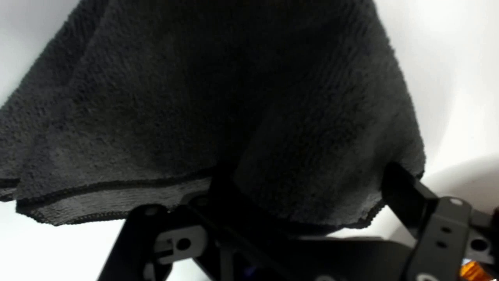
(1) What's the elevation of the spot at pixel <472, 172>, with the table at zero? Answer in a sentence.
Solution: It's 0.0 centimeters up.
